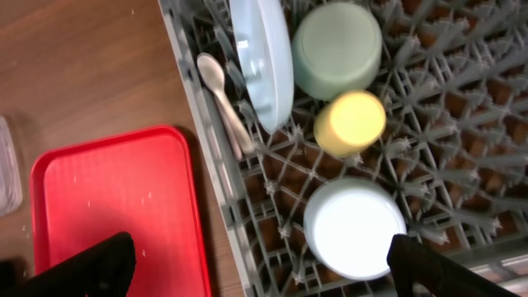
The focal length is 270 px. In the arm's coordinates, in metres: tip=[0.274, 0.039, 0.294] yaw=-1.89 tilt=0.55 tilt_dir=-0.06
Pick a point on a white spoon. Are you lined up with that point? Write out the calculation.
White spoon: pixel (211, 71)
Where the gripper would land: (294, 194)
Offset right in the image ≈ -0.114 m
Offset up in the image ≈ 0.172 m
Image right, in the arm's axes = (cos(yaw), sin(yaw)) = (cos(-1.89), sin(-1.89)) = (-0.314, -0.949)
Image up, in the arm's axes = (-sin(yaw), cos(yaw)) = (0.949, -0.314)
Move = offset right * image right + offset up * image up = -0.114 * (-0.314, -0.949) + 0.172 * (0.949, -0.314) = (0.199, 0.054) m
Goal = tip + move = (0.274, 0.039) + (0.199, 0.054) = (0.473, 0.093) m
Distance to move = sqrt(0.199^2 + 0.054^2) = 0.206 m
Lined up (within 0.02 m)? 0.206 >= 0.02, so no
